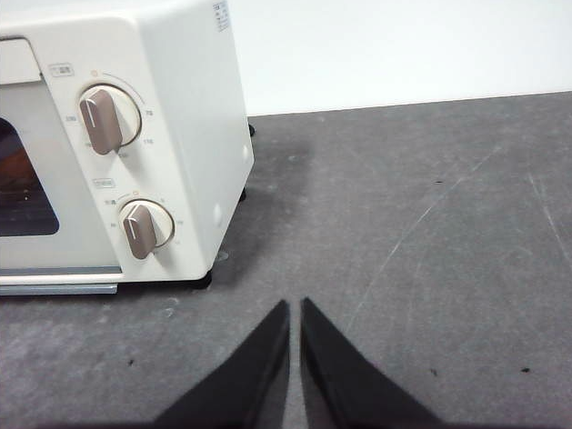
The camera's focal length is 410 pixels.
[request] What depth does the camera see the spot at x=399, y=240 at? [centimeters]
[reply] 36.2 centimeters
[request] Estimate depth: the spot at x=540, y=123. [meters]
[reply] 0.555 meters
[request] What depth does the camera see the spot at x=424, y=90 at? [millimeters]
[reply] 668 millimeters
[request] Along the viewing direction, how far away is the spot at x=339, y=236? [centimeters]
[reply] 37.7 centimeters
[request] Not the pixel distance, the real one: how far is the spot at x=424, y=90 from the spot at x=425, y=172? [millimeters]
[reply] 261 millimeters
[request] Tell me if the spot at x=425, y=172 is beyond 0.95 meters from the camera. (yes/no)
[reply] No
